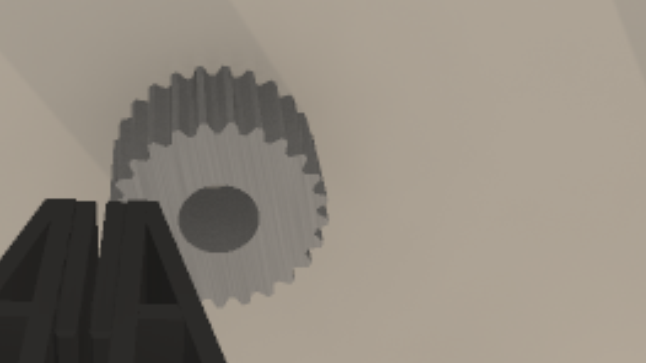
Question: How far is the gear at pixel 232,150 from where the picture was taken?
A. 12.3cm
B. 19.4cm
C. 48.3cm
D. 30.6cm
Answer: B

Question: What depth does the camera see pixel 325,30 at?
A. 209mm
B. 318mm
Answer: A

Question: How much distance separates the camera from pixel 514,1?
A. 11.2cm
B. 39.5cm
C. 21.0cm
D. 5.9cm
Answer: C

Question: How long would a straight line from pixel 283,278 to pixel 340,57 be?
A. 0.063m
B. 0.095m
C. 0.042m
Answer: C

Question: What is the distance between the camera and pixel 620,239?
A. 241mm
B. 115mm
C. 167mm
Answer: A

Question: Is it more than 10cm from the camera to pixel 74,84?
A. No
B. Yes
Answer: B

